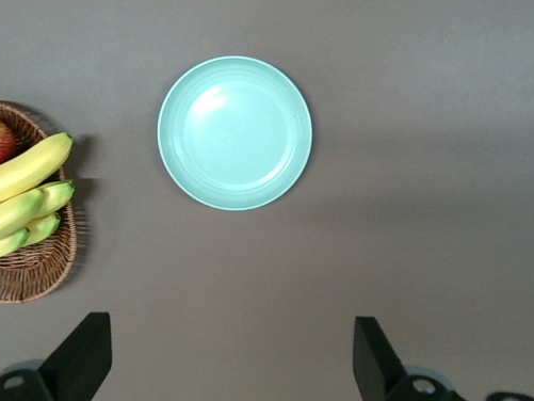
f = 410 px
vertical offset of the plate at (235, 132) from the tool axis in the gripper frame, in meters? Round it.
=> up by 0.10
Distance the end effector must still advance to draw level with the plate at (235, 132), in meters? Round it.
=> 0.40
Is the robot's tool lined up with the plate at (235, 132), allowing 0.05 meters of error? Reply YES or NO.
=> NO
